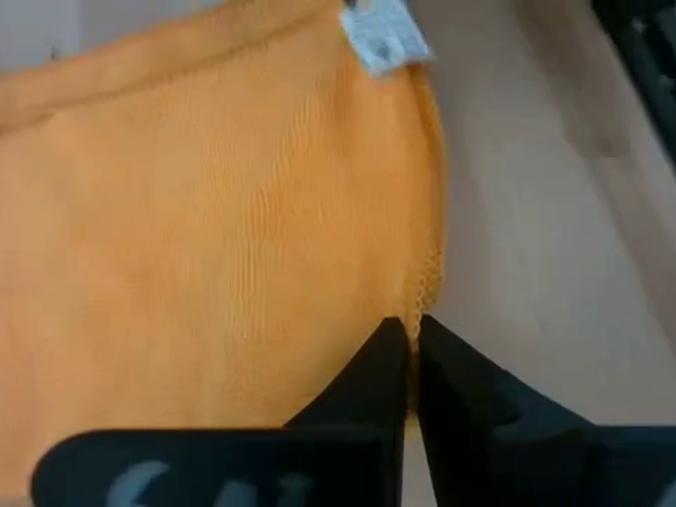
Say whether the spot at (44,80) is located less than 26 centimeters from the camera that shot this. Yes
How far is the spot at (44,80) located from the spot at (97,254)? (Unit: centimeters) Approximately 7.4 centimeters
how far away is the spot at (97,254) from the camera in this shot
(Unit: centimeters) Approximately 15.7 centimeters
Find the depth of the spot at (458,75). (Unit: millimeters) Approximately 151 millimeters
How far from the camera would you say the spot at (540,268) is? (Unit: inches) Approximately 5.2 inches
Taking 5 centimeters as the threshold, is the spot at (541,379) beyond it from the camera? Yes
